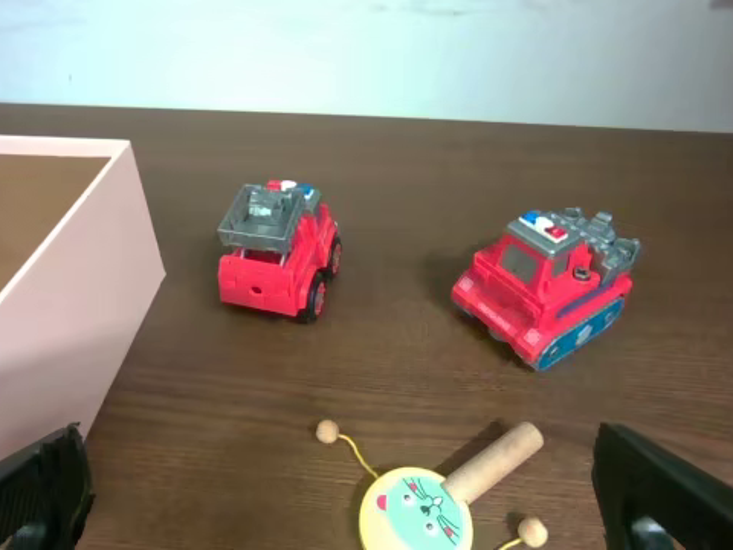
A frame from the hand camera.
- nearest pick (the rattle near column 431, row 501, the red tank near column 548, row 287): rattle
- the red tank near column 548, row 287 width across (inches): 4.2
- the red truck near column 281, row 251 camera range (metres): 0.275
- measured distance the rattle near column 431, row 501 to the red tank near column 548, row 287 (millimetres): 127
